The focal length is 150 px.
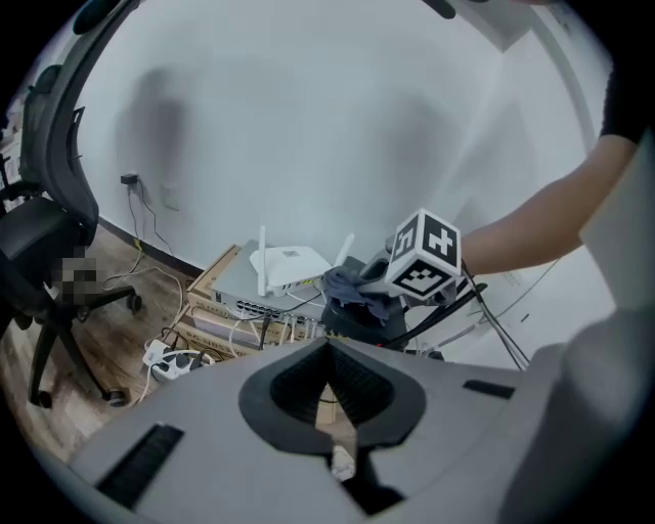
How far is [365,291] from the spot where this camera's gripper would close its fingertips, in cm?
17.2

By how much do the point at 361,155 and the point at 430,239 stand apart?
0.323 m

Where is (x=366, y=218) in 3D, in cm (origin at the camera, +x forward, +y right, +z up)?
(44.3, 11.8, 12.9)

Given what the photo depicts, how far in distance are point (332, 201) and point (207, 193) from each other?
1.325 ft

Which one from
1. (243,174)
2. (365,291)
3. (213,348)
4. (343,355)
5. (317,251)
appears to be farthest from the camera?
(317,251)

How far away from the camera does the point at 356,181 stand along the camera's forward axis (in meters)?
0.386

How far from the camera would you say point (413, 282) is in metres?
0.170

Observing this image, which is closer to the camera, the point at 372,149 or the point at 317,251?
the point at 372,149

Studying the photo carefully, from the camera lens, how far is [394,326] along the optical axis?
285 mm

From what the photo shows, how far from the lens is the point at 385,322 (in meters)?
0.284

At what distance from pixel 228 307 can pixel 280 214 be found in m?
0.297

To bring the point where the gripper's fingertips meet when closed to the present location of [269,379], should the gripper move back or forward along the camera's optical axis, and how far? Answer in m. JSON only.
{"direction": "back", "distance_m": 0.055}

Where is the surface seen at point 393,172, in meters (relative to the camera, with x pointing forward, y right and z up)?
(0.366, 0.179, 0.243)

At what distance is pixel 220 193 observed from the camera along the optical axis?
15.91 inches

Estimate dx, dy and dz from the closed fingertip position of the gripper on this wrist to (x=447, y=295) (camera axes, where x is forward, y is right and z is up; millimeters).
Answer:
(114, 200, -5)

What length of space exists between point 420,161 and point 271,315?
0.529 meters

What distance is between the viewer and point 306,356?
0.080m

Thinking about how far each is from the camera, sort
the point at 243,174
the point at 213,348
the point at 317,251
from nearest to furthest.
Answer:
the point at 213,348 < the point at 243,174 < the point at 317,251

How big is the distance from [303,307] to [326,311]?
2.04 inches

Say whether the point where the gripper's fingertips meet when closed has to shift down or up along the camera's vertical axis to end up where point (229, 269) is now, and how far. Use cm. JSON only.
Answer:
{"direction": "up", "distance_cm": 3.6}

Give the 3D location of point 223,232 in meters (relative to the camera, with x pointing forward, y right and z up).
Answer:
(0.478, -0.364, 0.102)

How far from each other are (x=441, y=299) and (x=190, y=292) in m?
0.491

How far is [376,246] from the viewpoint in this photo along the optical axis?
49.0 cm

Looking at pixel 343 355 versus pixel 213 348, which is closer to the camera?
pixel 343 355

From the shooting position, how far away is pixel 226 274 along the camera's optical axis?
0.931 ft

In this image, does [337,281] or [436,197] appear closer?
[337,281]

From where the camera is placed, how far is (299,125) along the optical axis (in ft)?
1.014
